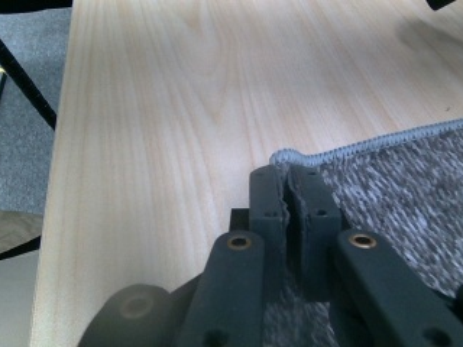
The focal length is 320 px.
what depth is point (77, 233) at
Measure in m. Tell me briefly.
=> Point (77, 233) is at a depth of 0.120 metres.
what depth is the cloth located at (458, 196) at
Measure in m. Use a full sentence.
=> The cloth located at (458, 196) appears at a camera distance of 0.093 metres.
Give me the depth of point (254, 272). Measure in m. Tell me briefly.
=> The picture puts point (254, 272) at a depth of 0.062 metres.
